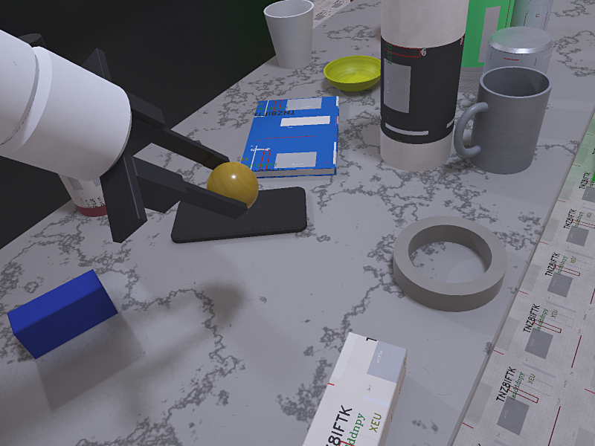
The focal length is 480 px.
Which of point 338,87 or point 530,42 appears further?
point 338,87

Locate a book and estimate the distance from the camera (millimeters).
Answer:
(294, 138), 652 millimeters

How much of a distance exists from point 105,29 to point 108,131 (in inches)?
29.05

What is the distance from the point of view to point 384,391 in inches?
13.60

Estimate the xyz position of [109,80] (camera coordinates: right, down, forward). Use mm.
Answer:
(-116, -88, 297)

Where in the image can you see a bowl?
(353, 73)

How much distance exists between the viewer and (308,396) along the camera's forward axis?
390 millimetres

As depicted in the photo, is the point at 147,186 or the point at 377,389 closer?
the point at 147,186

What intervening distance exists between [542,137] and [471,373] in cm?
36.2

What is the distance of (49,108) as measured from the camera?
0.741 feet

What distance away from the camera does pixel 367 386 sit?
350 mm

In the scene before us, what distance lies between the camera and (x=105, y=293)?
45.4 centimetres

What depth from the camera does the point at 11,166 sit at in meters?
0.811

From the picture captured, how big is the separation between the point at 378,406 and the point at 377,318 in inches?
4.33

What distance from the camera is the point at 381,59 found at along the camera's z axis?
20.91 inches

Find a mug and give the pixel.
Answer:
(505, 120)

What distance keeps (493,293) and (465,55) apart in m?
0.392

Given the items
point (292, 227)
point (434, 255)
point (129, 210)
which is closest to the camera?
point (129, 210)

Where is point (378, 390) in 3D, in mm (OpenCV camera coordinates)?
(59, 121, 346)

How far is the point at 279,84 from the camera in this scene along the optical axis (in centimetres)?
80.0
